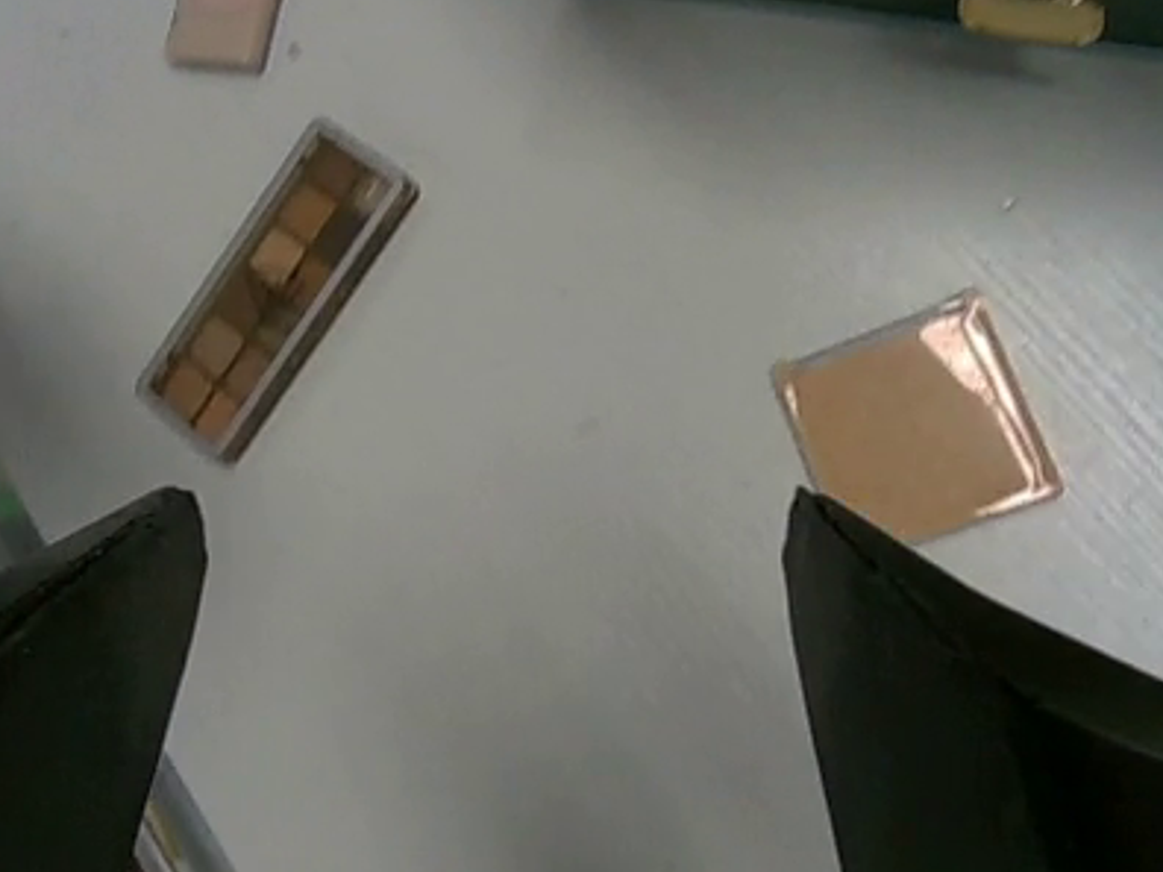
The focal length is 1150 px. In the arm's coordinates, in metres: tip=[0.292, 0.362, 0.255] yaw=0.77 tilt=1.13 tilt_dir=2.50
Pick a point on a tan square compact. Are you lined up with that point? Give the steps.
Tan square compact: pixel (908, 418)
Spot straight below the gripper: (767, 598)
Offset right in the picture ≈ 0.047 m
Offset up in the picture ≈ 0.054 m
Picture right, in the arm's axes = (cos(yaw), sin(yaw)) = (cos(0.77), sin(0.77)) = (0.718, 0.696)
Picture up, in the arm's axes = (-sin(yaw), cos(yaw)) = (-0.696, 0.718)
Move = offset right × picture right + offset up × picture up = 0.047 × (0.718, 0.696) + 0.054 × (-0.696, 0.718) = (-0.004, 0.071) m
Target = tip + move = (0.292, 0.362) + (-0.004, 0.071) = (0.288, 0.433) m
Distance to move = √((-0.004)² + 0.071²) = 0.071 m
Lined up (within 0.02 m)? 0.071 ≥ 0.02, so no
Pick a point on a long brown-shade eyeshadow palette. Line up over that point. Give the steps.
Long brown-shade eyeshadow palette: pixel (242, 339)
Spot straight below the gripper: (767, 598)
Offset right in the picture ≈ -0.195 m
Offset up in the picture ≈ 0.100 m
Picture right, in the arm's axes = (cos(yaw), sin(yaw)) = (cos(0.77), sin(0.77)) = (0.718, 0.696)
Picture up, in the arm's axes = (-sin(yaw), cos(yaw)) = (-0.696, 0.718)
Move = offset right × picture right + offset up × picture up = -0.195 × (0.718, 0.696) + 0.100 × (-0.696, 0.718) = (-0.210, -0.064) m
Target = tip + move = (0.292, 0.362) + (-0.210, -0.064) = (0.082, 0.298) m
Distance to move = √((-0.210)² + (-0.064)²) = 0.220 m
Lined up already (within 0.02 m)? 0.220 ≥ 0.02, so no
